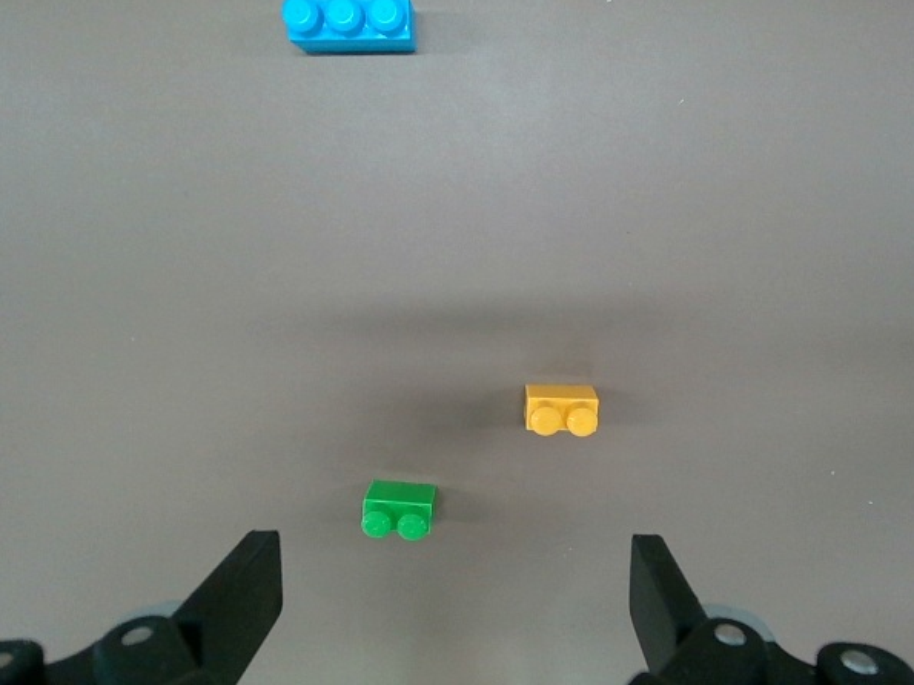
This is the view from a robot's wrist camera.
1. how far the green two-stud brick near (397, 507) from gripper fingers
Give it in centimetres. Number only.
40.1
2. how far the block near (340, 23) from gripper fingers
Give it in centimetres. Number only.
41.9
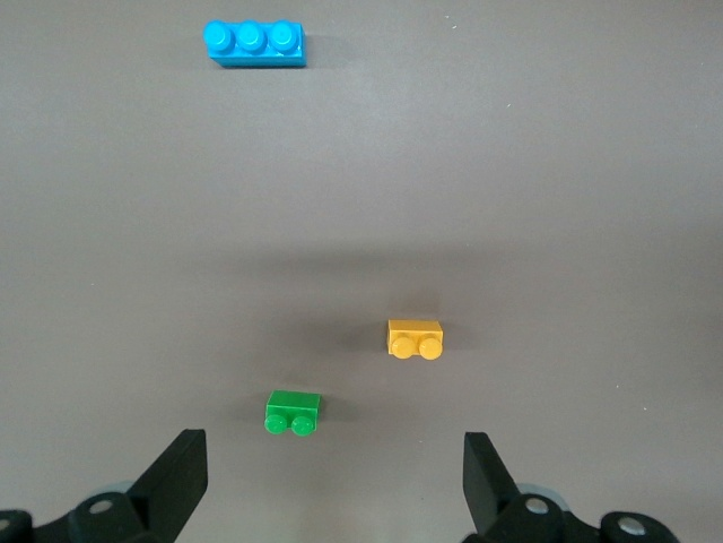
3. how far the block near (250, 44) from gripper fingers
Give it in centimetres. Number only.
40.6
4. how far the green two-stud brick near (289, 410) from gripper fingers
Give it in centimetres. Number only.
39.2
